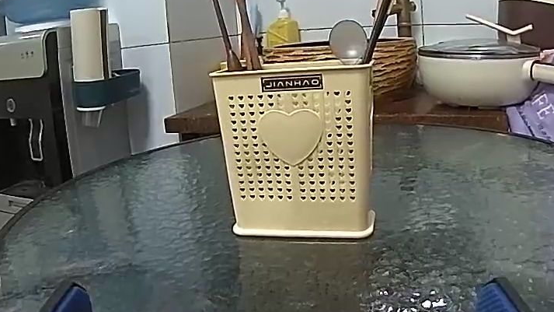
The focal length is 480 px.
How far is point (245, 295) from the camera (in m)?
0.348
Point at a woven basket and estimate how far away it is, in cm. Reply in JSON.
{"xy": [396, 54], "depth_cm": 105.1}
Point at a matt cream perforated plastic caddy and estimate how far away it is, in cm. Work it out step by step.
Pixel: (297, 124)
Opposite edges: (290, 63), (298, 237)
Apparent size = sqrt((298 - 290)**2 + (237 - 63)**2) = 174 px
Physical size ~ 16.0 cm
Depth = focal length * physical size / apparent size = 480 * 16.0 / 174 = 44.1 cm
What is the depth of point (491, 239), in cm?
40.1
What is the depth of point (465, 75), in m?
0.919
